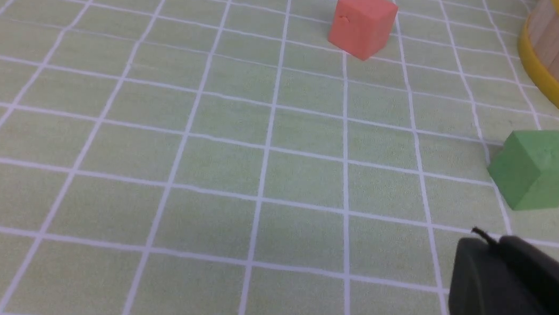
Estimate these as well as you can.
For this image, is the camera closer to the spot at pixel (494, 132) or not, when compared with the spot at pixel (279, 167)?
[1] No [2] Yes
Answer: 1
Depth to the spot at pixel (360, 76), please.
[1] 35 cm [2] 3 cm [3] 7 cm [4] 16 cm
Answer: 1
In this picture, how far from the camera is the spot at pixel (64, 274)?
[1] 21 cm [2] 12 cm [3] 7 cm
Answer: 1
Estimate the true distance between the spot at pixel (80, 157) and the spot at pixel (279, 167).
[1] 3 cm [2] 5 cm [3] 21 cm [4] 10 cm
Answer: 4
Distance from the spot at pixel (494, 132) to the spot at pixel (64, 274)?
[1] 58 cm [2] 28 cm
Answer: 2
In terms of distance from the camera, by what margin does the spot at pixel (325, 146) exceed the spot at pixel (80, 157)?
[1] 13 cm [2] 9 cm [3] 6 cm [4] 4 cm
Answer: 4
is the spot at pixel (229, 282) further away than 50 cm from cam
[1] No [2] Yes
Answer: 1
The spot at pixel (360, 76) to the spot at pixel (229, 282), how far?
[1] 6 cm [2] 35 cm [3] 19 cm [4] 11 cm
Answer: 3
